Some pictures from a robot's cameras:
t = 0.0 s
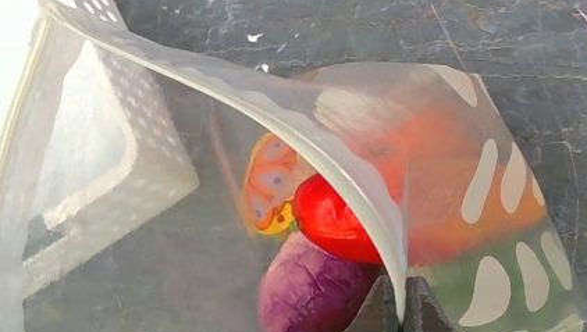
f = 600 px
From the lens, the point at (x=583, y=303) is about 30.0cm away.
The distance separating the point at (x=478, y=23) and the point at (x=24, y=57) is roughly 33.0cm.
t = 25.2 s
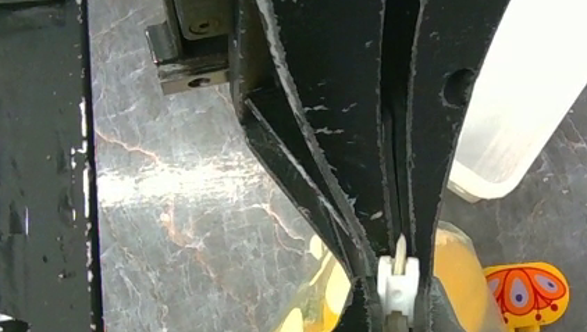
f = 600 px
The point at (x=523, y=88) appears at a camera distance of 40.3cm.
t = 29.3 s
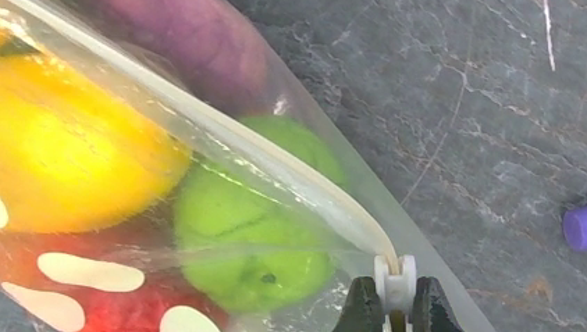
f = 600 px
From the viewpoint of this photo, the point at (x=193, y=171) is 18.8cm away.
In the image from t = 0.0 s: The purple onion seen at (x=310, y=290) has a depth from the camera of 26.8cm.
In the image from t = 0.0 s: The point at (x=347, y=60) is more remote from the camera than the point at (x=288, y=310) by 12.5cm.
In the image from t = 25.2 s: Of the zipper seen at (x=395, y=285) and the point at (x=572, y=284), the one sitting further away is the point at (x=572, y=284).
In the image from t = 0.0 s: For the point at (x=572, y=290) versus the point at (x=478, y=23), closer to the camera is the point at (x=572, y=290).
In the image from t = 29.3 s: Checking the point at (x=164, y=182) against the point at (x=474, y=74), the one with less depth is the point at (x=164, y=182).
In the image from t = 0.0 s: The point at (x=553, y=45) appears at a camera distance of 34.6cm.
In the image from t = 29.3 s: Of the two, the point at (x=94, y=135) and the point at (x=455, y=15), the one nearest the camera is the point at (x=94, y=135).
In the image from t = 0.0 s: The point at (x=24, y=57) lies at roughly 48.9cm from the camera.
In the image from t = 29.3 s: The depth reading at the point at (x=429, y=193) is 33.7cm.
